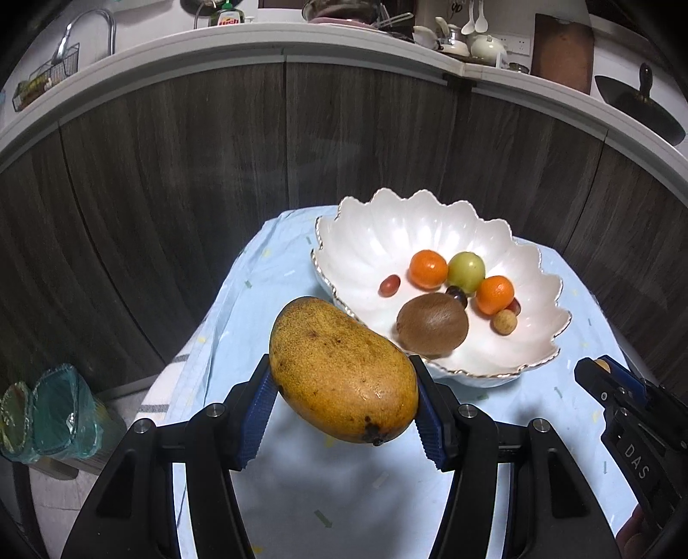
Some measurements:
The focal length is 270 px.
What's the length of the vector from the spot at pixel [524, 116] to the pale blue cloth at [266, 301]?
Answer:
60.9 centimetres
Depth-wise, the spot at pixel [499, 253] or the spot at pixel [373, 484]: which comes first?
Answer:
the spot at pixel [373, 484]
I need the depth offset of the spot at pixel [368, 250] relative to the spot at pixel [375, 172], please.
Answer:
-22.0 centimetres
